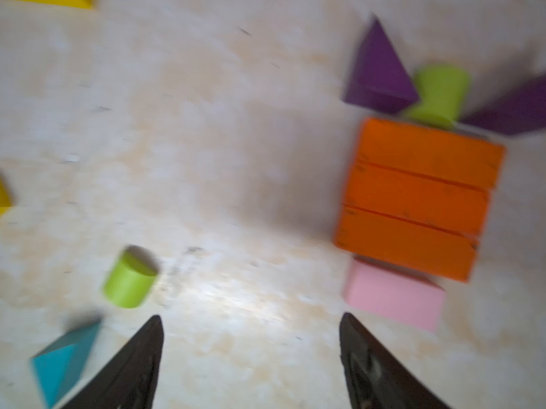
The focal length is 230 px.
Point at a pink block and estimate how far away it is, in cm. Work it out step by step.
Position in the image: (403, 298)
Opposite edges: (387, 317), (400, 274)
Size in the image = √((400 - 387)² + (317 - 274)²) = 45 px
Real size ≈ 3.1 cm
Distance = focal length × real size / size in the image = 230 × 3.1 / 45 = 15.8 cm
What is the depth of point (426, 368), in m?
0.176
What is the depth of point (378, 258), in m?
0.163
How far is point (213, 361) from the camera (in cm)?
19.0
